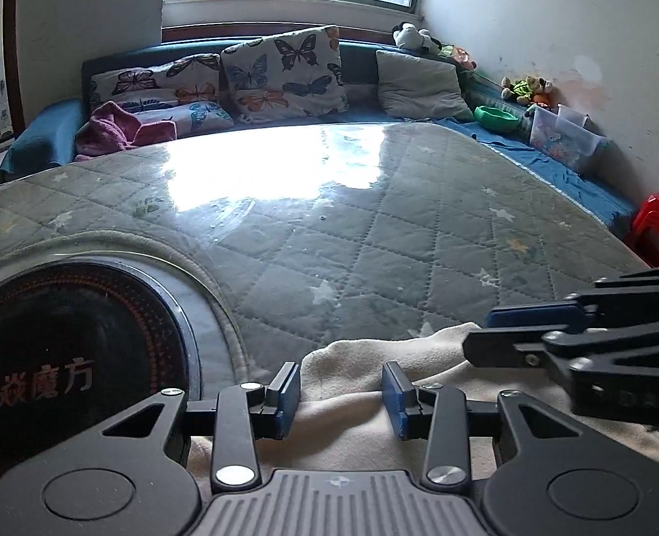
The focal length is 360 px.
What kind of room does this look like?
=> A living room in a home
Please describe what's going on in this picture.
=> A black gripper is reaching over a shiny quilted surface, with a pale cloth at its jaws. A round black panel is set into the surface on the left, and another black gripper-like device reaches in from the right. Behind it all is a blue sofa with cushions, some soft toys and a plastic bin.
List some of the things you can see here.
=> Cloth, round black panel, sofa, cushions, soft toys, plastic bin, green bowl, black grippers
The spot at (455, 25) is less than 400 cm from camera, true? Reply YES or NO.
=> YES
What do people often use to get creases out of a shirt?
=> An iron
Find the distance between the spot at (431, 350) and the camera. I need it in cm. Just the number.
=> 19.0
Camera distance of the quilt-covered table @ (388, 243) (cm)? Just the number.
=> 28.2
